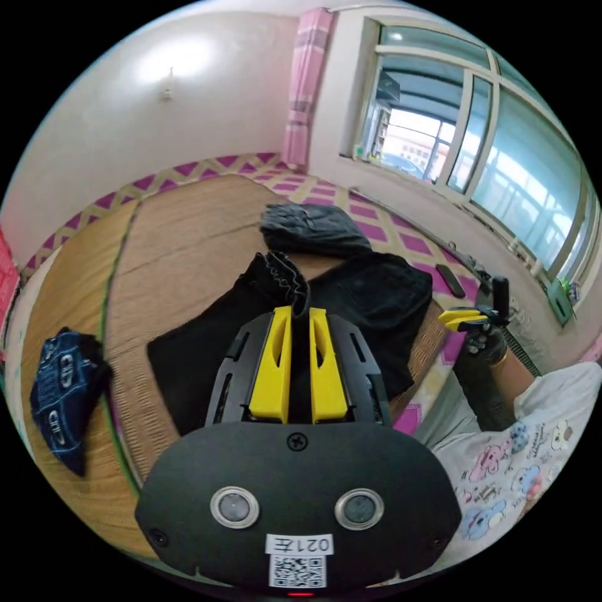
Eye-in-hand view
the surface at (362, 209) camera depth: 106cm
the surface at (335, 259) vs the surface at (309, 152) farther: the surface at (309, 152)
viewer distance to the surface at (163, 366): 28cm
